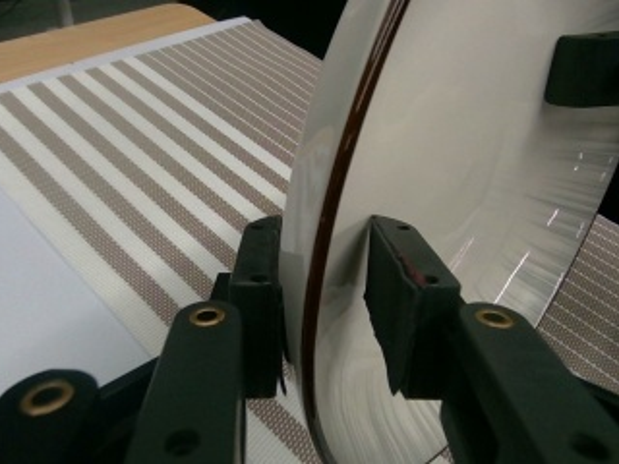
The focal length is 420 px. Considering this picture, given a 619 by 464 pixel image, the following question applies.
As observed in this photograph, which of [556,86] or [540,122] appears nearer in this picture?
[556,86]

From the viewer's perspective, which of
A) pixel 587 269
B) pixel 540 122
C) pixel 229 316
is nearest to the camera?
pixel 229 316

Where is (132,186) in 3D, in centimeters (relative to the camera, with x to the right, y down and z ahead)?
(-10.9, -2.8, 25.1)

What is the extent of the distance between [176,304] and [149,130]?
0.460 feet

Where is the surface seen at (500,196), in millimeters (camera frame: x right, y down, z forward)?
(81, -15, 183)

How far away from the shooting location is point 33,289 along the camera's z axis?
0.197 metres

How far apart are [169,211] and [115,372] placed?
98 mm

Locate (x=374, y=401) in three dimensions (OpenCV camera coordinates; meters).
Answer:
(0.019, 0.050, 0.126)

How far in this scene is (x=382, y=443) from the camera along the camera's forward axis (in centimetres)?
12.2

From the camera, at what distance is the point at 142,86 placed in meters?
0.317

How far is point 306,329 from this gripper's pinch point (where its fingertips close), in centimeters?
3.2

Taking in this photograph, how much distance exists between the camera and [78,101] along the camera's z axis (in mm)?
291

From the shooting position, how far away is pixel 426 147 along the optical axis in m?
0.122

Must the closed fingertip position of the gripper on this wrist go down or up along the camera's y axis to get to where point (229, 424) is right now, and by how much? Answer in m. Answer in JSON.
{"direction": "down", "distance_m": 0.017}

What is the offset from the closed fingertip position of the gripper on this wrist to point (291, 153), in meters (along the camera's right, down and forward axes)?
(-0.017, -0.063, 0.187)

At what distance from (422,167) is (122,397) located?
0.324 ft

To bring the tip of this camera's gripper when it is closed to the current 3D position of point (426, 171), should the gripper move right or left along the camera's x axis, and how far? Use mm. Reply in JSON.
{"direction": "right", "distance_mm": 32}

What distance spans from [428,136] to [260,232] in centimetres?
5.7

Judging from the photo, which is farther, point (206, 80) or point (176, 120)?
point (206, 80)

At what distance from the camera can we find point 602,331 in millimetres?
257

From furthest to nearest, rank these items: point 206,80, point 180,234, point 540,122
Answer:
point 206,80
point 180,234
point 540,122

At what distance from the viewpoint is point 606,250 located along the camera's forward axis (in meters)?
0.306

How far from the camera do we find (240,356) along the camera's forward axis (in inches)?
2.50

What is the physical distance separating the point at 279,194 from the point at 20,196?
152 mm

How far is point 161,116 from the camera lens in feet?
0.976

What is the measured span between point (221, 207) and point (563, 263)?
0.602 ft

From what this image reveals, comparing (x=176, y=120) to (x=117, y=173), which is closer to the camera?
(x=117, y=173)
